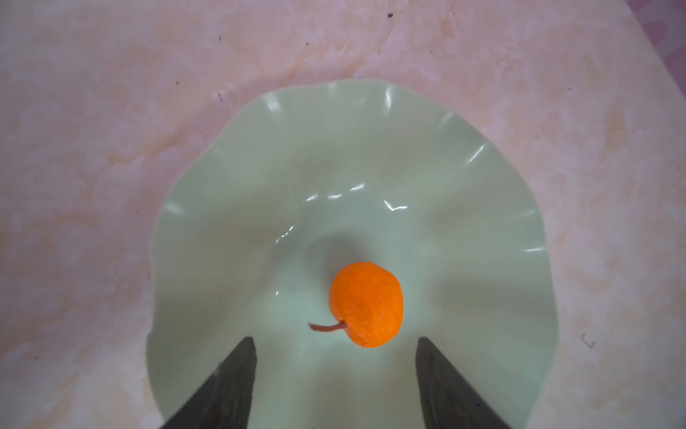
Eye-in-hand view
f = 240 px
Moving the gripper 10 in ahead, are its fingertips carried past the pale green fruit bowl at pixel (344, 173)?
yes
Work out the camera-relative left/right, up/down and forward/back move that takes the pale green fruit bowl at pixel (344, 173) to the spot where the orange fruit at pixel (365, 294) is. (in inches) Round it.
right: 0 in, down: 3 in, back: 1 in
